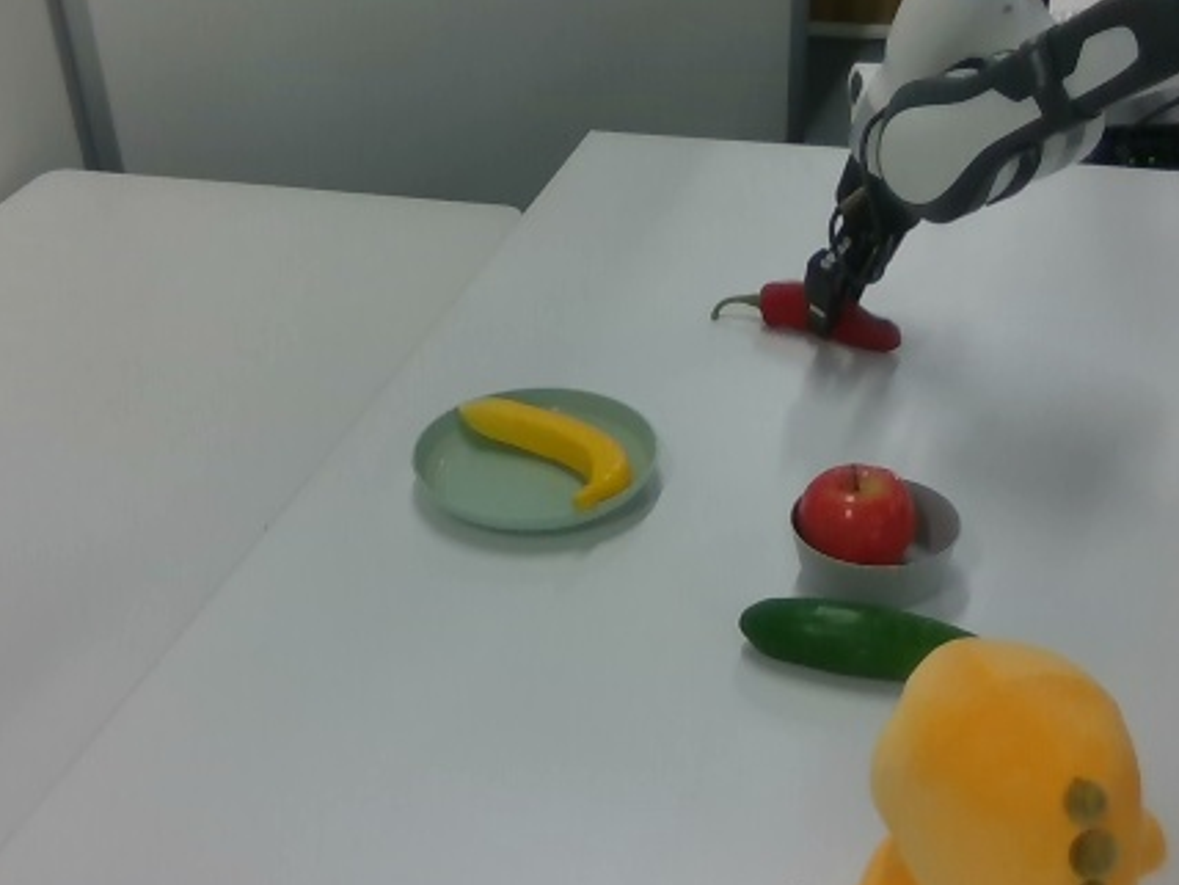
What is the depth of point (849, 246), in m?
1.393
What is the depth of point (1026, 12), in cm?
120.2
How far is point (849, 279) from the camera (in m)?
1.425
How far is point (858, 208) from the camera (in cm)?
136.7
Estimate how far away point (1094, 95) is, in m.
1.074
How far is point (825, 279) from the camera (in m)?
1.396
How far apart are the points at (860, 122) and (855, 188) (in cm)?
5.6
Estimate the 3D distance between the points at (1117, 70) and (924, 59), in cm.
21.2
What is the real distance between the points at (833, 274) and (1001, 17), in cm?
24.9
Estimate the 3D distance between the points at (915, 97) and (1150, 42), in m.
0.176
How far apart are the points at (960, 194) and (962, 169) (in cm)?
2.1
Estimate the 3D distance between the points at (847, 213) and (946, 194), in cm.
20.7
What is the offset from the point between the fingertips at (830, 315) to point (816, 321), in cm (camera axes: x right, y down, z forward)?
-1.9, 1.0, -3.3
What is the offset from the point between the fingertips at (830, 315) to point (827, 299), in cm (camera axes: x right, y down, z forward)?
-1.9, 0.0, -8.5
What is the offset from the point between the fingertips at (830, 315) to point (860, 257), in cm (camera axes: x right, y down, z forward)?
0.9, -3.5, -8.4
